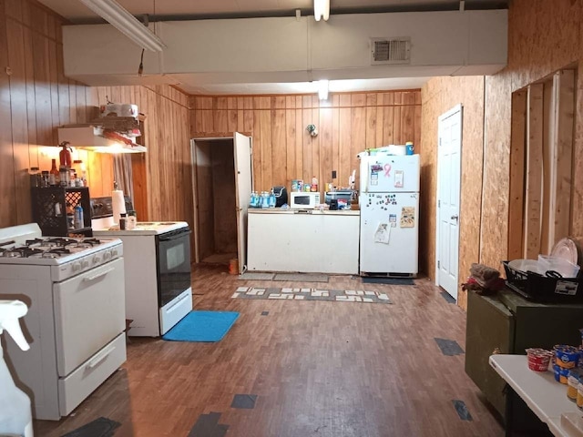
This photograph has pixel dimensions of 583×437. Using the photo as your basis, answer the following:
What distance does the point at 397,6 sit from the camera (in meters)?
3.33

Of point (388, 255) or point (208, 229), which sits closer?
point (388, 255)

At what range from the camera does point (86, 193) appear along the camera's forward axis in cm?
337

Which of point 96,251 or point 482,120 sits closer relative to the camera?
point 96,251

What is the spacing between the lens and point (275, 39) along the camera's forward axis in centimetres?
342

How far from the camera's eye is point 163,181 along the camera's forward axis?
5367 millimetres

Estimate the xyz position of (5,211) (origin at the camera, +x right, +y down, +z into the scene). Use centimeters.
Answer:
(-194, -5, 278)

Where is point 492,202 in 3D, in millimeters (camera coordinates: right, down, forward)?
(1709, -136, 3494)

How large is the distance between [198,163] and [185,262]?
2.97 metres

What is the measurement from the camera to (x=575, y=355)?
1.57 meters

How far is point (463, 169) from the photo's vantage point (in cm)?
426

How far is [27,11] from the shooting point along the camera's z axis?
3006 millimetres

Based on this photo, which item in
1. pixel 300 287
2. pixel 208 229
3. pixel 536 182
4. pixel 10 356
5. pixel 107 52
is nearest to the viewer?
pixel 10 356

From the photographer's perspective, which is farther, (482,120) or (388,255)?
(388,255)

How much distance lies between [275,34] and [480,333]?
273 centimetres

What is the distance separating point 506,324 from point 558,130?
129cm

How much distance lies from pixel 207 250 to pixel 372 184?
10.4 ft

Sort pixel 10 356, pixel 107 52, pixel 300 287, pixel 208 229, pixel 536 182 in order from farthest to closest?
pixel 208 229 > pixel 300 287 > pixel 107 52 > pixel 536 182 > pixel 10 356

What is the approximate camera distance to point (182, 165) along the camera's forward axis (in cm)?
615

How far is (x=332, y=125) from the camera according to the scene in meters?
6.42

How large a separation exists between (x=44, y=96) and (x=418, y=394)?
3.45 m

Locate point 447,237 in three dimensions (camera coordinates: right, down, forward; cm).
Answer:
(182, 22, 478)

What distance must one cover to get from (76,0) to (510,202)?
354 centimetres
